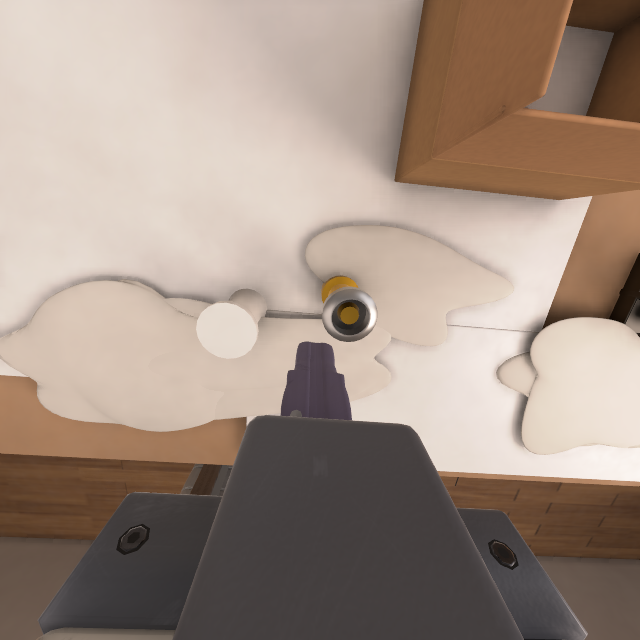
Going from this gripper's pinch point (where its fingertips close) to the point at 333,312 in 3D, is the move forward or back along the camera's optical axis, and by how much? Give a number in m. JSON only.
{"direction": "forward", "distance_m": 0.068}

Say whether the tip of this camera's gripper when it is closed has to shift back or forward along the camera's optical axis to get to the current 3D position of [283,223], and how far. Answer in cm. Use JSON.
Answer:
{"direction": "forward", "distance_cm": 12.7}

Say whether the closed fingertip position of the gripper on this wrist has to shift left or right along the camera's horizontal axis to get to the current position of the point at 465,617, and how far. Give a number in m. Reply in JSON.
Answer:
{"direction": "right", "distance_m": 0.017}

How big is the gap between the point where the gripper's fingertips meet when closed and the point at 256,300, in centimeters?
16.2

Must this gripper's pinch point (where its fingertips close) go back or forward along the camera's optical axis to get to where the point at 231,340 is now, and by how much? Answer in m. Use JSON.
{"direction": "forward", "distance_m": 0.082}

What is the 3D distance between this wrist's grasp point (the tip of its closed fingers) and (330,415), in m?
0.071

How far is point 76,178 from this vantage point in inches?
10.85

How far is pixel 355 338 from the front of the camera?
0.756ft

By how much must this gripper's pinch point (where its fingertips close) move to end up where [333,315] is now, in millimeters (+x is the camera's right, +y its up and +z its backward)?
(16, 26, -69)

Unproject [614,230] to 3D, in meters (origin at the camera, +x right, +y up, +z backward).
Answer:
(0.359, 0.109, -0.321)

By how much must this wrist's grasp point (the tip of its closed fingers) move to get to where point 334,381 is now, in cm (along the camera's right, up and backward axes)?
(1.0, -0.7, 4.6)

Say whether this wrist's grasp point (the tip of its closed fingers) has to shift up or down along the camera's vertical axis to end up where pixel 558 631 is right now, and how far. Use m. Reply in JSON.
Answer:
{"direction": "down", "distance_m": 0.025}

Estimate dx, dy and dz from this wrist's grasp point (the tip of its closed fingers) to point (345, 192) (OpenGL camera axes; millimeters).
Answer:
(31, 160, -119)

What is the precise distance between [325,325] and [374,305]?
4.5 centimetres

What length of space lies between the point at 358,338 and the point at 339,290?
46mm

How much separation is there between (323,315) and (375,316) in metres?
0.045

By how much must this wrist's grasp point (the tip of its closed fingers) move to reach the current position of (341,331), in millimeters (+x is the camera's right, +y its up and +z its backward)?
(22, 12, -65)

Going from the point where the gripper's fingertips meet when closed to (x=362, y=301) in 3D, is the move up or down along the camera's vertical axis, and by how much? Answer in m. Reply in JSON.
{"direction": "up", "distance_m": 0.037}

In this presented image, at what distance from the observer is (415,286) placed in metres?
0.307

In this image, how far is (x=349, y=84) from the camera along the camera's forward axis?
25.6cm
